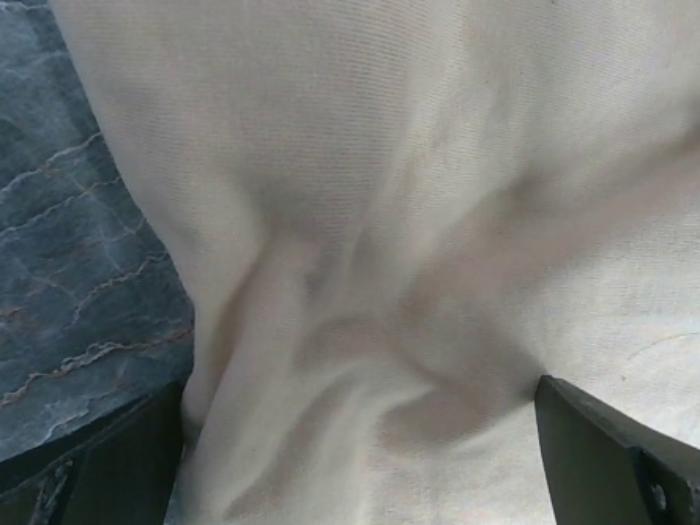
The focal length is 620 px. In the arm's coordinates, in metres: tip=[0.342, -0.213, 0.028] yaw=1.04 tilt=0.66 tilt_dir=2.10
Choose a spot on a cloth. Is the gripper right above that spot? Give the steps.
Cloth: at (439, 174)
Where the gripper would land: (358, 396)
Gap right in the image ≈ 0.017 m
Gap up in the image ≈ 0.052 m
Image right, in the arm's axes = (cos(yaw), sin(yaw)) = (cos(1.04), sin(1.04)) = (0.506, 0.862)
Image up, in the arm's axes = (-sin(yaw), cos(yaw)) = (-0.862, 0.506)
Move = gap right × image right + gap up × image up = 0.017 × (0.506, 0.862) + 0.052 × (-0.862, 0.506) = (-0.036, 0.041) m
New position = tip + move = (0.342, -0.213) + (-0.036, 0.041) = (0.306, -0.172) m
Length of the move = √((-0.036)² + 0.041²) = 0.055 m
Lined up (within 0.02 m)? 0.055 ≥ 0.02, so no
